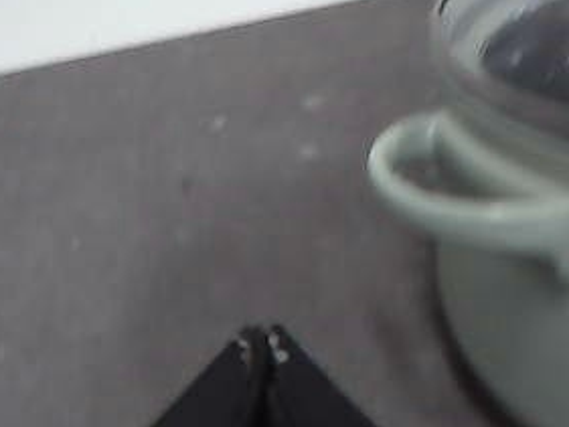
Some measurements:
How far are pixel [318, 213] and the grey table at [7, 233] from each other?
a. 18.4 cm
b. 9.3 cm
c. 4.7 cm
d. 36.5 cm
a.
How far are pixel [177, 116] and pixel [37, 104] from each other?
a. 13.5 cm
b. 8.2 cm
a.
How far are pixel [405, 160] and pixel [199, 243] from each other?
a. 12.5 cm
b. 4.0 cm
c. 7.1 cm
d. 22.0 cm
d.
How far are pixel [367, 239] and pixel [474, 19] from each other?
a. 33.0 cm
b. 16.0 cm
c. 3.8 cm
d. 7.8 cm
b.
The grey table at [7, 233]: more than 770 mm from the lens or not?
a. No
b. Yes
a.
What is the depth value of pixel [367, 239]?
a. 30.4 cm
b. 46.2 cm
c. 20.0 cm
b.
